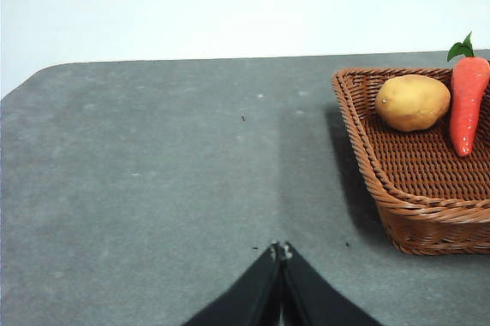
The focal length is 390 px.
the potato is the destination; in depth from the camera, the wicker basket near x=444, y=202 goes farther
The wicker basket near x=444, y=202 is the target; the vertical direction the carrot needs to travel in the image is down.
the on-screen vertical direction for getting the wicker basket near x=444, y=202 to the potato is up
